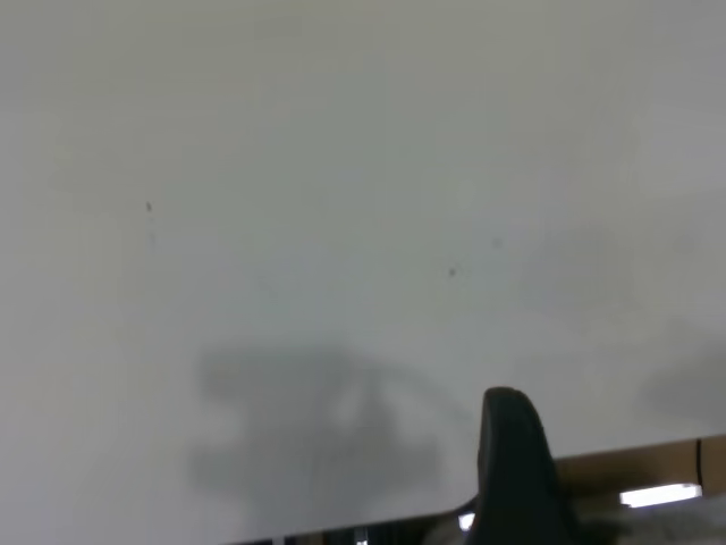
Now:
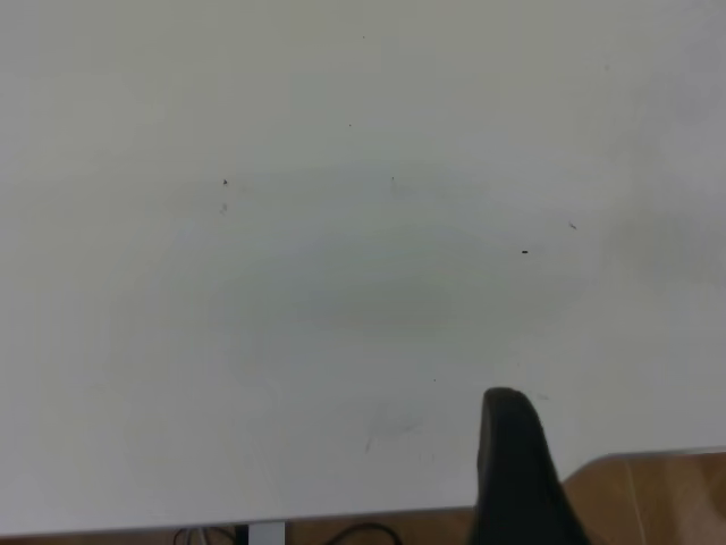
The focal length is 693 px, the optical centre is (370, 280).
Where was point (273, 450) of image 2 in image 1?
[226, 483]
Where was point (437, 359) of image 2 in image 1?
[370, 388]
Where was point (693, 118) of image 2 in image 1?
[614, 122]
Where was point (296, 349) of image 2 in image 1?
[238, 387]
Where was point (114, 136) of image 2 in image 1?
[18, 162]
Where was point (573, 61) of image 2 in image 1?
[500, 56]
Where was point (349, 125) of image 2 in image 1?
[272, 140]
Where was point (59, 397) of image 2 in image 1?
[16, 449]
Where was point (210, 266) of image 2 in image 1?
[144, 307]
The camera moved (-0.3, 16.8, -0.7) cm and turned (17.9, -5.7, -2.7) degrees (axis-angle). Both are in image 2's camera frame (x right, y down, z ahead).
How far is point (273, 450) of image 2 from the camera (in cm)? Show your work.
Same point in image 1: (226, 483)
Lens distortion: small
With the camera's turn undone = (226, 483) rotated by (-17.9, 5.7, 2.7) degrees = (264, 738)
Parallax in y = 738 - 450 = 288 px
Pixels from centre = 738 - 280 = 458 px
Depth = (focal length * move down - pixels from centre * move ahead) / parallax = (693 * 16.8 - 458 * (-0.7)) / 288 = (11642.4 - (-320.6)) / 288 = 11963 / 288 = 41.5 cm
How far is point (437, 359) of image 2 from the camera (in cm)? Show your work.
Same point in image 1: (370, 388)
Lens distortion: small
With the camera's turn undone = (370, 388) rotated by (-17.9, 5.7, 2.7) degrees = (432, 632)
Parallax in y = 632 - 359 = 273 px
Pixels from centre = 632 - 280 = 352 px
Depth = (focal length * move down - pixels from centre * move ahead) / parallax = (693 * 16.8 - 352 * (-0.7)) / 273 = (11642.4 - (-246.4)) / 273 = 11888.8 / 273 = 43.5 cm
